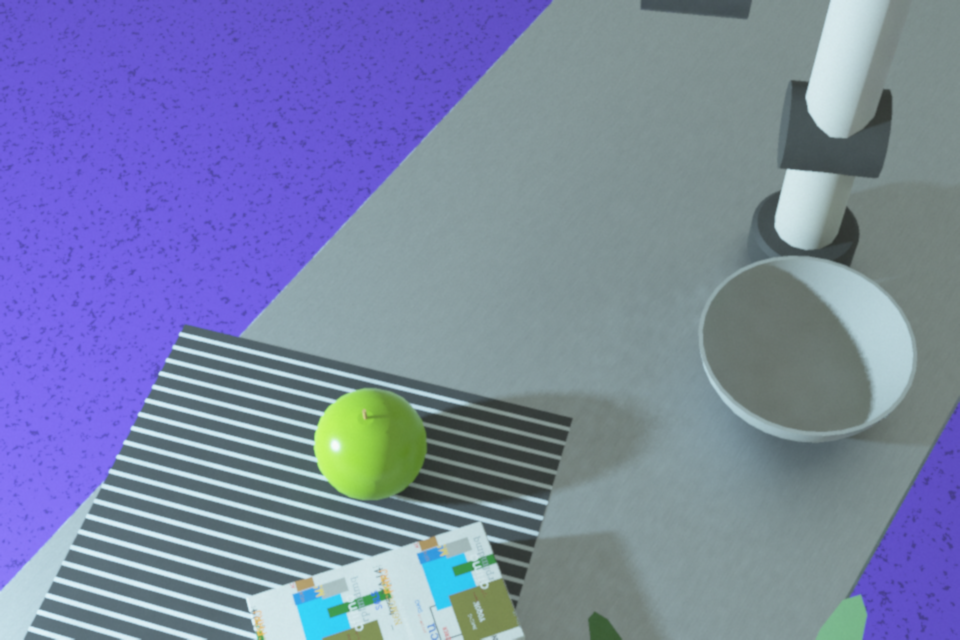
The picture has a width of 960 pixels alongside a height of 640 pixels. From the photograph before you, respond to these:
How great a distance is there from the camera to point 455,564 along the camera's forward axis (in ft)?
2.952

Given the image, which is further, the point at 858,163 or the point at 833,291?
the point at 833,291

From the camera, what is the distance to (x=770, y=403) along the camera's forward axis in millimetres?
1004

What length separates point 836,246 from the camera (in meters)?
1.048

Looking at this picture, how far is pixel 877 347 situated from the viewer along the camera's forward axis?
39.62 inches

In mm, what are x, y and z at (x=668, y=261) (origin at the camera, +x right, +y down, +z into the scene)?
(155, -48, 1088)

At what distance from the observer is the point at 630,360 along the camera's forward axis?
1034mm

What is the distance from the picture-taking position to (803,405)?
1.002 metres

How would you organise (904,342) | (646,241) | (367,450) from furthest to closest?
1. (646,241)
2. (904,342)
3. (367,450)

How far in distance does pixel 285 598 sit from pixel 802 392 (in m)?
0.417

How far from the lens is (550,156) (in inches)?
45.51

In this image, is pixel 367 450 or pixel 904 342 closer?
pixel 367 450

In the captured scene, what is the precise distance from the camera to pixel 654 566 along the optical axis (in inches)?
36.84

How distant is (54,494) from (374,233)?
0.936 meters

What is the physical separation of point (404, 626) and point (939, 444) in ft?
3.898

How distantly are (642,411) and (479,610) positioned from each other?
0.711 ft

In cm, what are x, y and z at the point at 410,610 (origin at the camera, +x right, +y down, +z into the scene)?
(-4.6, 19.4, 88.2)

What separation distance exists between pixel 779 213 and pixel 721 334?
0.365 ft

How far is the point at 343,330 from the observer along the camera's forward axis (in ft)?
3.470

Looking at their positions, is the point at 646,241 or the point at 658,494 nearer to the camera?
the point at 658,494

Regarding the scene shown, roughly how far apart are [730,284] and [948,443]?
972 mm

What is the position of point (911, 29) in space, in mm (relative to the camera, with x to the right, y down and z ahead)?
(402, -271, 1232)

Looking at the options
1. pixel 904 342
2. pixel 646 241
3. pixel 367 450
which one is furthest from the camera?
pixel 646 241
